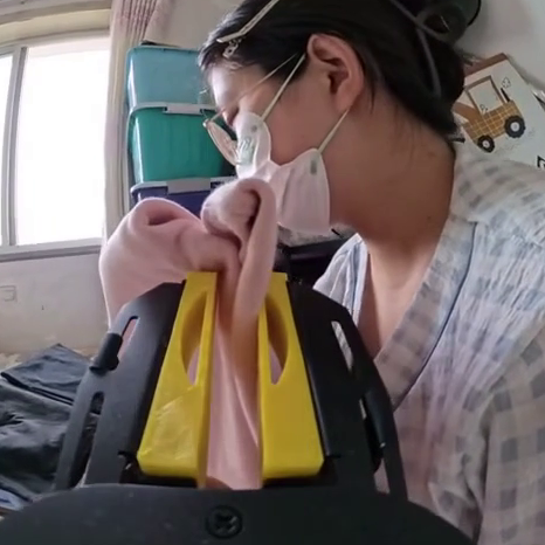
nearer item, the spot at (121, 180) vs the spot at (136, 118): The spot at (136, 118).
camera range to the spot at (28, 183): 1.76 m.
distance from camera to the spot at (48, 114): 1.78 m.
depth of the spot at (25, 43): 1.65 m.
depth of the spot at (20, 103): 1.70 m.
